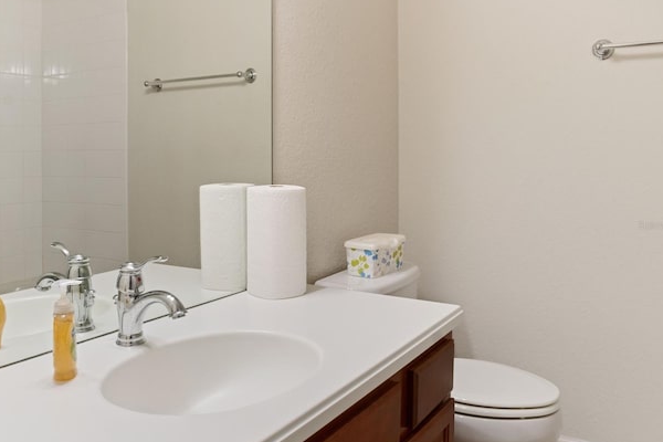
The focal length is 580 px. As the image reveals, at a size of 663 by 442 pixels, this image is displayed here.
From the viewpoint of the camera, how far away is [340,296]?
1.45 meters

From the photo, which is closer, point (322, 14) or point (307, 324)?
point (307, 324)

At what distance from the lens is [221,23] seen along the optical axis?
4.74 ft

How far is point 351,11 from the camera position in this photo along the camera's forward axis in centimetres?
188

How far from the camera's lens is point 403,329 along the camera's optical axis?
3.86 ft

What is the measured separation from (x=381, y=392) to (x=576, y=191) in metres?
1.21

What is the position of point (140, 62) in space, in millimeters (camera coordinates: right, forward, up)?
(-409, 1240, 340)

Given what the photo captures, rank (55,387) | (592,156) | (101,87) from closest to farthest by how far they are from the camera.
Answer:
(55,387) < (101,87) < (592,156)

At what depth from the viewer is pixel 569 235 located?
6.33 feet

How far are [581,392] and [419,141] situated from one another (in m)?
1.04

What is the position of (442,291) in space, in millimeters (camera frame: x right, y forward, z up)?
(417, 2179, -264)

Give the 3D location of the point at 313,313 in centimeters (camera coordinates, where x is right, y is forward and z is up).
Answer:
(-4, 130, -21)

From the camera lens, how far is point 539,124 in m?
1.95

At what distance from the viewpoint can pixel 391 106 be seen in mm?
2156

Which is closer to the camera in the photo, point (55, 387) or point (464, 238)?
point (55, 387)

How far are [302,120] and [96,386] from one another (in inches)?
38.6

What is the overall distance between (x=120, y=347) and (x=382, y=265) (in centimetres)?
94

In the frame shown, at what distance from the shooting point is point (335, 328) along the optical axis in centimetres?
118

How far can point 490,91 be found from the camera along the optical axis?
79.7 inches

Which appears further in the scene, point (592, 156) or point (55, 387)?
point (592, 156)

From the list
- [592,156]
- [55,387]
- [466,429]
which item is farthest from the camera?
[592,156]

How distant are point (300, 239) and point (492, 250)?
0.91 metres

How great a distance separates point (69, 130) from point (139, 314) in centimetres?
36
